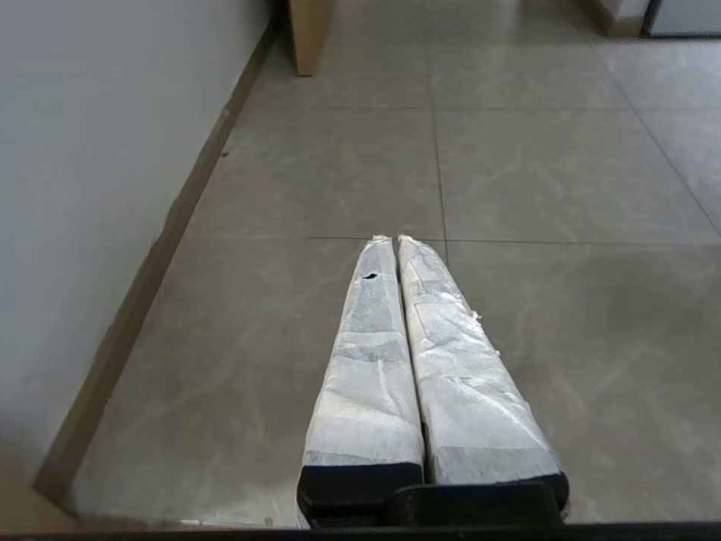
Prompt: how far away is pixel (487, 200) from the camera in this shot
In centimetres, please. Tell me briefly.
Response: It's about 119.2 centimeters away.

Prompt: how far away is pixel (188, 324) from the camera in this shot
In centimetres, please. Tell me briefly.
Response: It's about 93.8 centimeters away.

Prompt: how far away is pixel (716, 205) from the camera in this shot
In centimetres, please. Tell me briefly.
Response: It's about 116.6 centimeters away.

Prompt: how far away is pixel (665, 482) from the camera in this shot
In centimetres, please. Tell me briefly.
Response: It's about 71.6 centimeters away.

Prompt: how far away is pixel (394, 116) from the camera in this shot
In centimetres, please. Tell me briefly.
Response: It's about 149.6 centimeters away.

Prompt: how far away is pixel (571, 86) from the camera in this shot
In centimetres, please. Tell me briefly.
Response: It's about 161.4 centimeters away.

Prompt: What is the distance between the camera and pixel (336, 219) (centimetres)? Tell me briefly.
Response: Approximately 115.2 centimeters.

